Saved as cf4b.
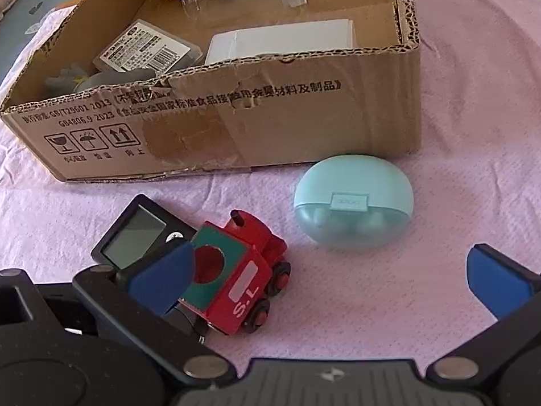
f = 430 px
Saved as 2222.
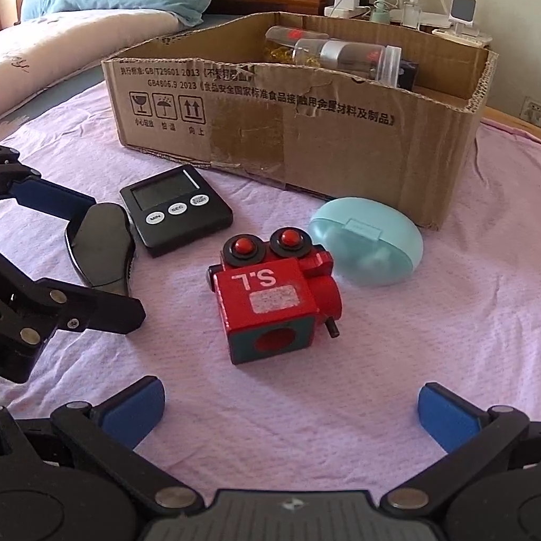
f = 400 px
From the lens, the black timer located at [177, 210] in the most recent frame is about 0.21 m away.
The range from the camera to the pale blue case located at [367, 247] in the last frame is 0.18 m.
